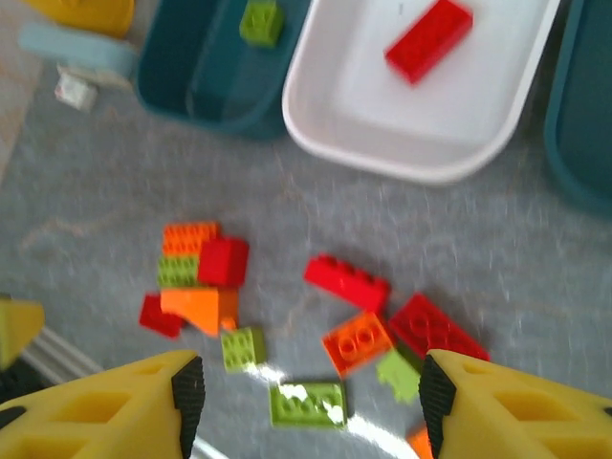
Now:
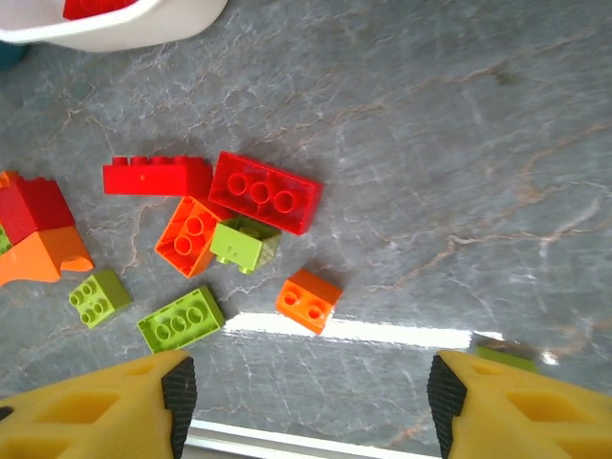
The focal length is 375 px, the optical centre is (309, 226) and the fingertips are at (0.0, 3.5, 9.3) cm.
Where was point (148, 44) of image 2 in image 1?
[378, 173]
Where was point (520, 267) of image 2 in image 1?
out of view
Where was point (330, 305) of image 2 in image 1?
out of view
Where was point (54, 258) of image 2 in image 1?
[220, 314]
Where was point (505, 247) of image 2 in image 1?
out of view
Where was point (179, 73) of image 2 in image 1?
[395, 207]
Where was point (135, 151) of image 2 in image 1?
[329, 248]
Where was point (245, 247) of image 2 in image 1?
[406, 378]
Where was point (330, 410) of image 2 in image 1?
out of view
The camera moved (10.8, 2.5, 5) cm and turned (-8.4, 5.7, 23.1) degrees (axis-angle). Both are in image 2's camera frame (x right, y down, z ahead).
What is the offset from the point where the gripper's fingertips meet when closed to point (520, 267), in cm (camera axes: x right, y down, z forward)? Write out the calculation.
Match in image 1: out of view, so can't triangulate
Depth by eye ≈ 20.7 cm
Right of the camera ≈ 11.8 cm
Down from the camera ≈ 2.3 cm
From the fingertips = (right, down, depth) − fingertips = (11.8, 2.3, 20.7) − (0.0, 3.5, 9.3) = (11.8, -1.2, 11.4) cm
Between the fingers? no
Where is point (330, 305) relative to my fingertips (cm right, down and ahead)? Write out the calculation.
Match in image 1: out of view, so can't triangulate
Depth by eye ≈ 21.2 cm
Right of the camera = (x − centre x) × depth ÷ focal length = (330 − 309) × 21.2 ÷ 375 = 1.2 cm
Down from the camera = (y − centre y) × depth ÷ focal length = (305 − 226) × 21.2 ÷ 375 = 4.5 cm
From the fingertips = (right, down, depth) − fingertips = (1.2, 4.5, 21.2) − (0.0, 3.5, 9.3) = (1.2, 1.0, 11.9) cm
Between the fingers? no
